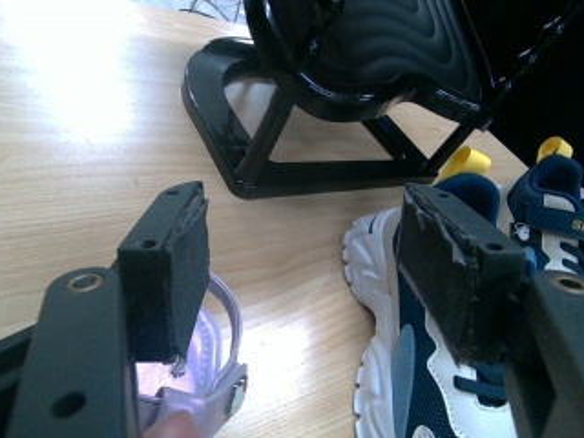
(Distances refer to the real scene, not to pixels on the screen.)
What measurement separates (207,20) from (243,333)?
0.422 m

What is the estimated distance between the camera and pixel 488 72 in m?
0.399

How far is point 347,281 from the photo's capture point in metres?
0.294

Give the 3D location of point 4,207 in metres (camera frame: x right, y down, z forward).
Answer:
(-0.161, -0.007, 0.215)

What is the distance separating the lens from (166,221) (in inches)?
3.38

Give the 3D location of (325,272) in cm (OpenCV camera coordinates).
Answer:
(2.4, 3.9, 29.1)

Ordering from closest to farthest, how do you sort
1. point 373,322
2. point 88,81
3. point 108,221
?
point 108,221 → point 373,322 → point 88,81

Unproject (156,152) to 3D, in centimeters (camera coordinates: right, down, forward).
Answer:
(-10.4, -5.1, 29.8)

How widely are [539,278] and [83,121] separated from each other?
0.303 metres

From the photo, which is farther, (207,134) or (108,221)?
(207,134)

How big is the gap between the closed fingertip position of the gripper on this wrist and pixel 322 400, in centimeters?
14.9

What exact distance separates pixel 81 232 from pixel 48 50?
0.643 feet

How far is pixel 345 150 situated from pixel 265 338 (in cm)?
25.2

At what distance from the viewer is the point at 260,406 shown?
8.07 inches

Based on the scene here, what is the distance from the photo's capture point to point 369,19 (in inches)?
12.52

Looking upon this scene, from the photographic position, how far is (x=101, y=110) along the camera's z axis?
302 millimetres

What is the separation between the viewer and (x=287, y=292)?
0.862 ft

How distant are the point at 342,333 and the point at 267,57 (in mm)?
182

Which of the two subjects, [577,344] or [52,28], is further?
[52,28]

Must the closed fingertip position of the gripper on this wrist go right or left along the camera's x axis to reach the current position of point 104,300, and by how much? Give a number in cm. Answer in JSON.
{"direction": "left", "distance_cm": 3.8}

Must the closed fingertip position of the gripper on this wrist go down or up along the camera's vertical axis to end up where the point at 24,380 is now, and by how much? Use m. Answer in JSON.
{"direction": "down", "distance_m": 0.020}

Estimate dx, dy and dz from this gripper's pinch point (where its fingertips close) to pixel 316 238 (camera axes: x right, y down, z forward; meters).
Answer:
(0.013, 0.013, 0.200)

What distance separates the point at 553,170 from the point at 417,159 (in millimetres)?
131

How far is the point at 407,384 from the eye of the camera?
0.670 ft

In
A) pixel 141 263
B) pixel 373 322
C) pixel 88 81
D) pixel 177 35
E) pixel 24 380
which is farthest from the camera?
pixel 177 35

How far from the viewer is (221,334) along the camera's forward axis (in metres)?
0.220
